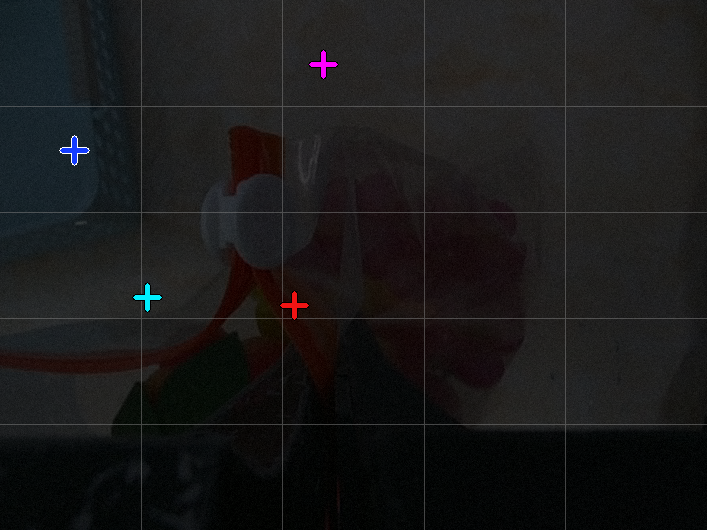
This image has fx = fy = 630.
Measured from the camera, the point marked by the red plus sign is 4 in away.
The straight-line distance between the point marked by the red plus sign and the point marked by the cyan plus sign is 13 in.
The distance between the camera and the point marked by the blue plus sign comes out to 17 in.
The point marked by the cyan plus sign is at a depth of 16 in.
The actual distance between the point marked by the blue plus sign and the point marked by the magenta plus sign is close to 7 in.
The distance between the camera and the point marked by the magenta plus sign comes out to 16 in.
